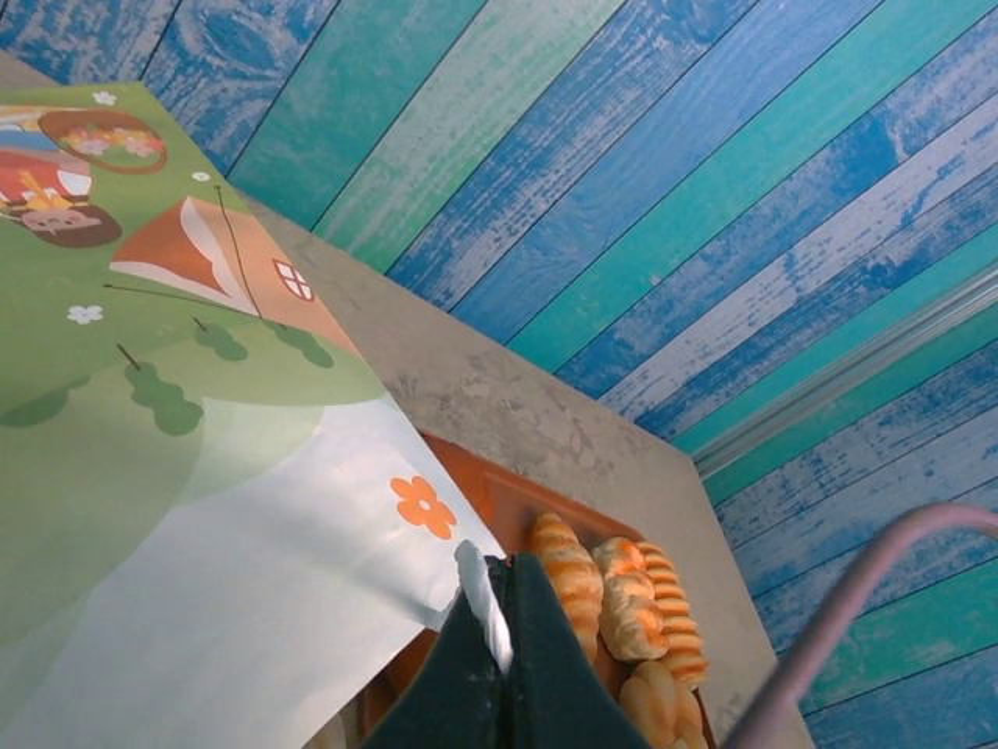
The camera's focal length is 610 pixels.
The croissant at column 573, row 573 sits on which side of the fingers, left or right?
right

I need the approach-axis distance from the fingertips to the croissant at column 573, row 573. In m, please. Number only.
0.304

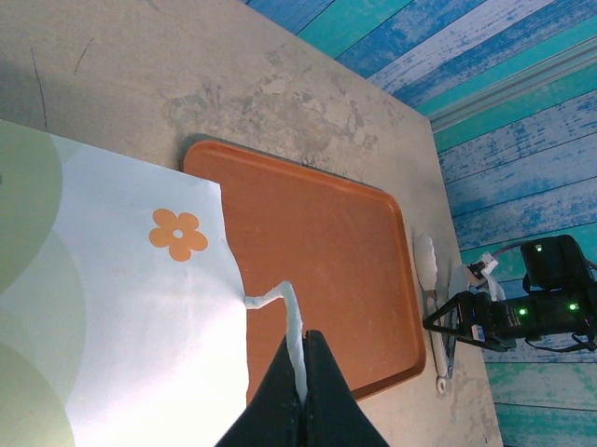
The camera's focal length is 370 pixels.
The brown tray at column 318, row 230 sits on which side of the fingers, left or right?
right

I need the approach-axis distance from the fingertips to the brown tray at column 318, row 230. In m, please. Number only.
0.318

